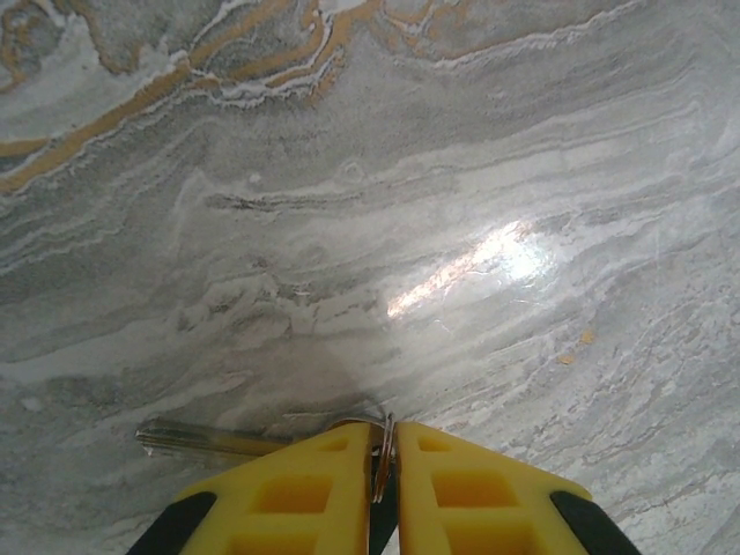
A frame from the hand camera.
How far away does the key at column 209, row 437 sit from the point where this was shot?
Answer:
87 millimetres
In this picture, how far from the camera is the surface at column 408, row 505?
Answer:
61 millimetres
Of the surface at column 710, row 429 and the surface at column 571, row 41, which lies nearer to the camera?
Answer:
the surface at column 571, row 41
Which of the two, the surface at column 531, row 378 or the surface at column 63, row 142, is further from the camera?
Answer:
the surface at column 531, row 378
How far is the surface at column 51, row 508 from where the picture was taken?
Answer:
81 millimetres
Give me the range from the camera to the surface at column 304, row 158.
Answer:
78 millimetres
